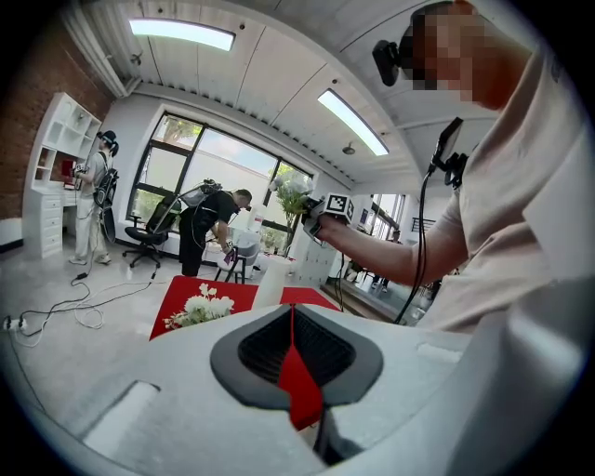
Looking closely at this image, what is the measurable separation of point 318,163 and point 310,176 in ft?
1.468

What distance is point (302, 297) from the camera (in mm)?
785

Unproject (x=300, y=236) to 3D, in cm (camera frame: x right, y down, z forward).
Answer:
(14.5, 3.0, 316.9)

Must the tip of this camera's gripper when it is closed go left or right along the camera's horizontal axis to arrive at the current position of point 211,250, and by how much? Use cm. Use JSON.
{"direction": "left", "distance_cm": 155.9}

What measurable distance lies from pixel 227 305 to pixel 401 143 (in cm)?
244.1

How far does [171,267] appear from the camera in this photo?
5.944ft

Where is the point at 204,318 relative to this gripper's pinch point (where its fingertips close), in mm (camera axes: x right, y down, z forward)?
(-247, 168, 194)

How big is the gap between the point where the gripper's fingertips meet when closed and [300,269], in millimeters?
2892

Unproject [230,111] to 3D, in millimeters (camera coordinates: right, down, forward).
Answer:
(-1171, -2273, 1939)

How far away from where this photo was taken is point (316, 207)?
40.8cm

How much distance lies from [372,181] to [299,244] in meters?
2.452

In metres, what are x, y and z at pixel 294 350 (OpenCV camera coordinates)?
(0.000, 0.363, 0.372)

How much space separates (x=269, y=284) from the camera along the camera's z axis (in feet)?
1.487

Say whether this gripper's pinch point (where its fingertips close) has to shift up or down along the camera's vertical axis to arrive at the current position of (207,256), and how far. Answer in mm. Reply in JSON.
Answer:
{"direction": "down", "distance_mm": 340}

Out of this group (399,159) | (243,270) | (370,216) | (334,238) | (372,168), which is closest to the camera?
(334,238)

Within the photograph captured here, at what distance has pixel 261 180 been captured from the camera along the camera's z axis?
9.690 ft

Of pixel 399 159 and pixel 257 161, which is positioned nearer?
pixel 399 159

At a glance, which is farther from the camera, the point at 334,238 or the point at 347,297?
the point at 347,297

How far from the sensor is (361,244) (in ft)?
1.136

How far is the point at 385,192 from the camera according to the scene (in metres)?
2.846

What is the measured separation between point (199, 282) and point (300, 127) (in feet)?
9.097

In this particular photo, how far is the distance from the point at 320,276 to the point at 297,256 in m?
0.753

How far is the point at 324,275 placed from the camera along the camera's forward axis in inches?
128.90

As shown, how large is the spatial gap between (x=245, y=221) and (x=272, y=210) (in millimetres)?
669

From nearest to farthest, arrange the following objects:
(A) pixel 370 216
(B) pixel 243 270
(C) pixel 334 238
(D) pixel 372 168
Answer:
(C) pixel 334 238, (B) pixel 243 270, (D) pixel 372 168, (A) pixel 370 216

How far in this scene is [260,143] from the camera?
2569mm

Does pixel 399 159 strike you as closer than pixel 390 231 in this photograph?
Yes
